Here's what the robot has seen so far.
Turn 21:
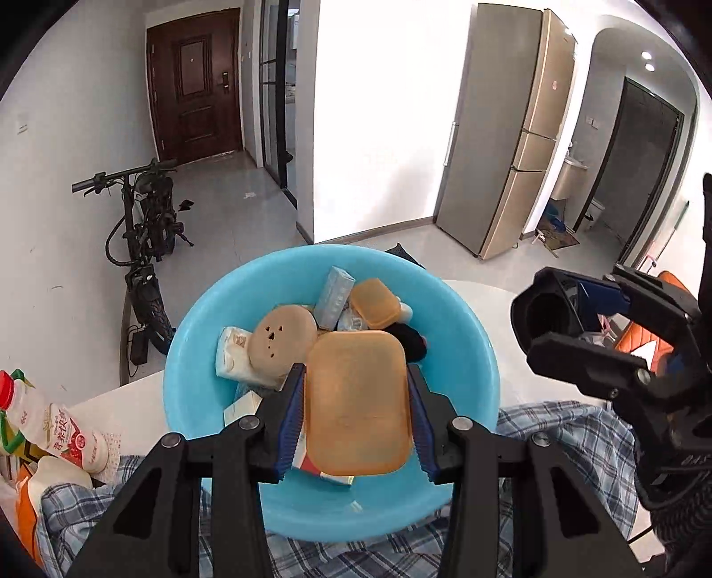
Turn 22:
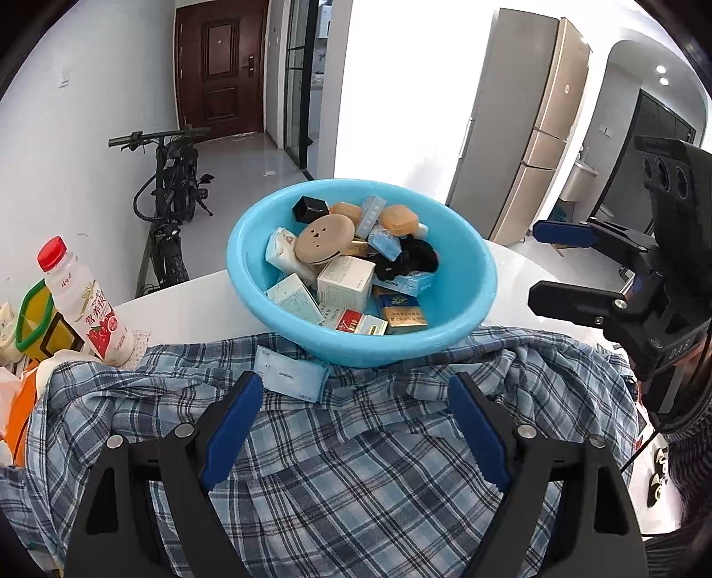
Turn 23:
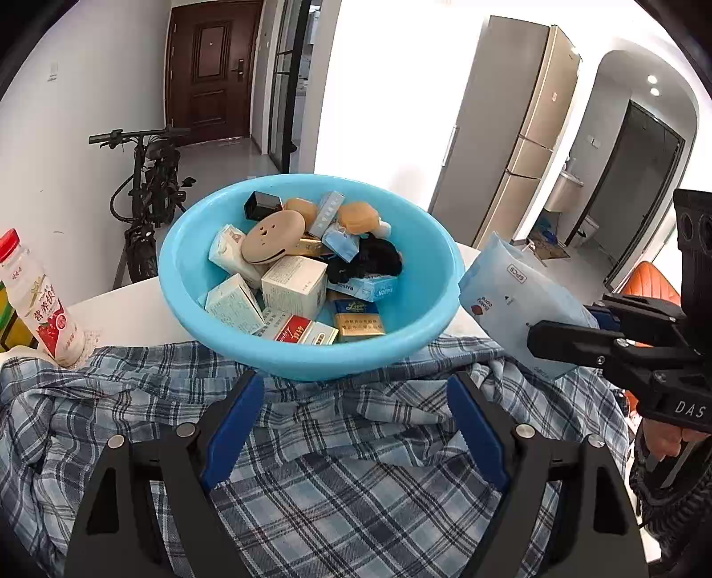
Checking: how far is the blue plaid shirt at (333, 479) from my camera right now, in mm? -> 211 millimetres.
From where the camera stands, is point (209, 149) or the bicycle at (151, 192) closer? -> The bicycle at (151, 192).
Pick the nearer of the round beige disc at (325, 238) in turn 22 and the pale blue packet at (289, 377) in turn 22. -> The pale blue packet.
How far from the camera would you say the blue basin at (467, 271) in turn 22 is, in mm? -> 319 millimetres.
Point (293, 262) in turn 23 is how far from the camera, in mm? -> 308 millimetres.
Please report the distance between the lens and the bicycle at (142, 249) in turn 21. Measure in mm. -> 971 millimetres.
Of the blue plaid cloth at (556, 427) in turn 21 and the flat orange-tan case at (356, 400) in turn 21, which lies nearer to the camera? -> The flat orange-tan case.
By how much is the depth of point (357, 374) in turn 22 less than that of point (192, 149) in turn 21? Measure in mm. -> 2492 millimetres.
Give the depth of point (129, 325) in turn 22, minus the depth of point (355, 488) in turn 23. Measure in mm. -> 105 millimetres.
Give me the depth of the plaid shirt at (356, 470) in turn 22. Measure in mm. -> 235 millimetres.
